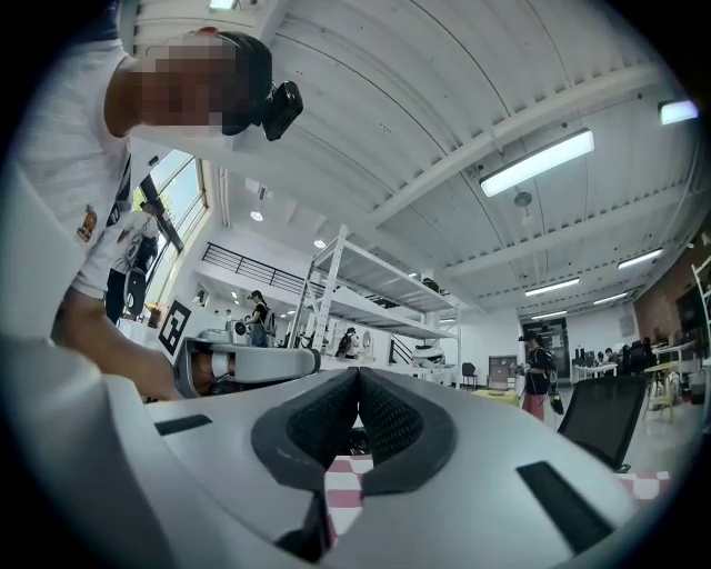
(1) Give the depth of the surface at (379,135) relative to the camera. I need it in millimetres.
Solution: about 1306 mm
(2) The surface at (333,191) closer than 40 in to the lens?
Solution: no
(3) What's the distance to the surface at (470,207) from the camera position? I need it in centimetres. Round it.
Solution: about 183 cm
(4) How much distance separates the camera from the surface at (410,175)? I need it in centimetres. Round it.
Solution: about 166 cm
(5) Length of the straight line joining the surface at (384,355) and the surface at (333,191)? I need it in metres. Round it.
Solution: about 4.29 m
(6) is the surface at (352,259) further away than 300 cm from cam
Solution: no
